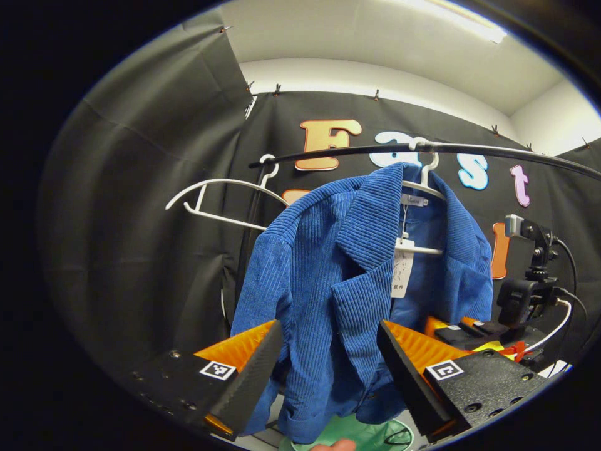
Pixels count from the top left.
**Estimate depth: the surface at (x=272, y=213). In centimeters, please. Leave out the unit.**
83.1

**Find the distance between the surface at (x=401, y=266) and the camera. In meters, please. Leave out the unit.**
0.245

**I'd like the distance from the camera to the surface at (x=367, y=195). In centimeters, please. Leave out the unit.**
20.4

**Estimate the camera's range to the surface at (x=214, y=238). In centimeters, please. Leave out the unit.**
83.9

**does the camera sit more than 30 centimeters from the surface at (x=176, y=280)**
Yes

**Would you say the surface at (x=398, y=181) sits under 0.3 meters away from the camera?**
Yes

